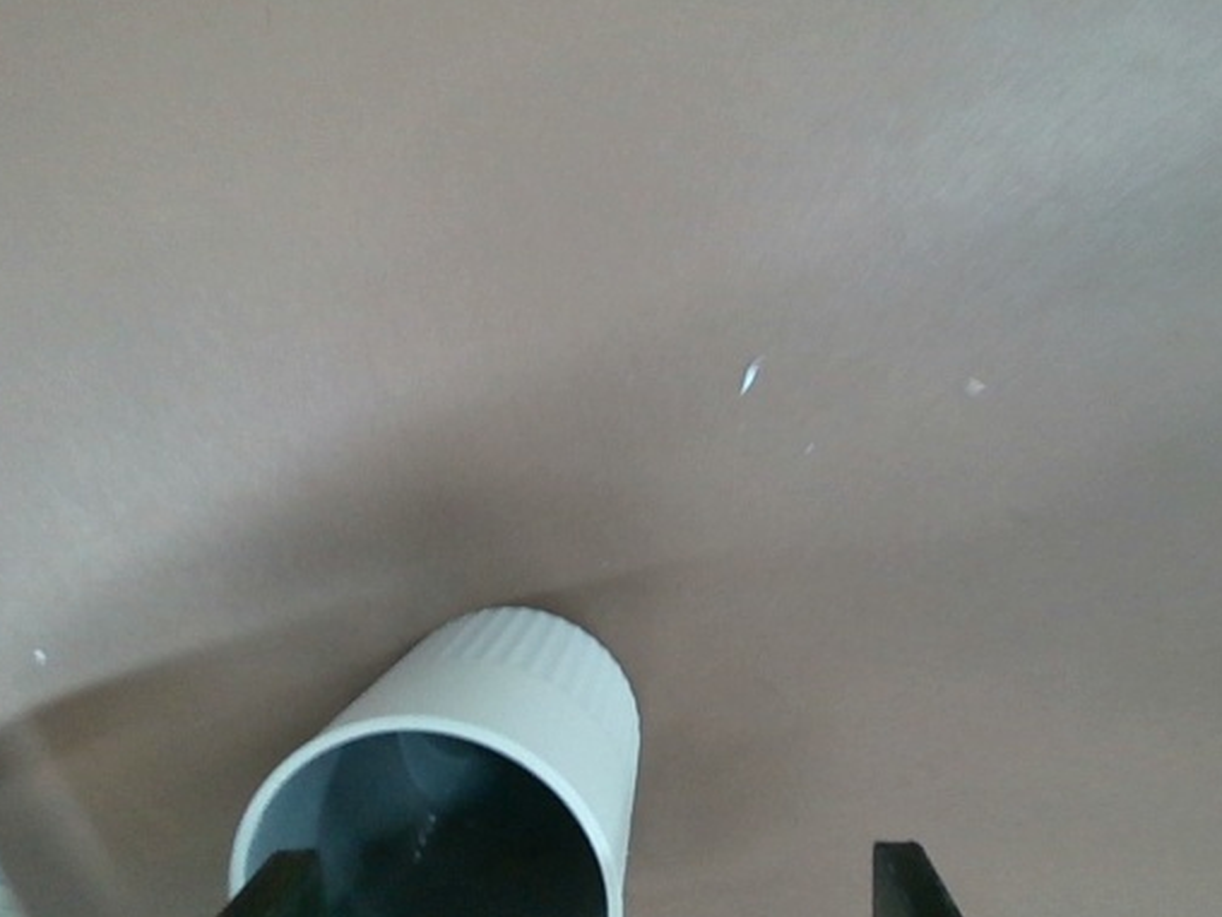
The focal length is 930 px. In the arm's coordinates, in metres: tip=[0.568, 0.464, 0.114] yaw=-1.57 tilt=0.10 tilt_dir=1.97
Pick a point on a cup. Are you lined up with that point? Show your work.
Cup: at (460, 802)
Spot straight below the gripper: (659, 659)
Offset right in the picture ≈ -0.059 m
Offset up in the picture ≈ -0.041 m
Picture right, in the arm's axes = (cos(yaw), sin(yaw)) = (cos(-1.57), sin(-1.57)) = (0.001, -1.000)
Picture up, in the arm's axes = (-sin(yaw), cos(yaw)) = (1.000, 0.001)
Move = offset right * picture right + offset up * picture up = -0.059 * (0.001, -1.000) + (-0.041) * (1.000, 0.001) = (-0.041, 0.059) m
New position = tip + move = (0.568, 0.464) + (-0.041, 0.059) = (0.527, 0.523) m
Length of the move = sqrt((-0.041)^2 + 0.059^2) = 0.072 m
Lined up (within 0.02 m)? 0.072 >= 0.02, so no
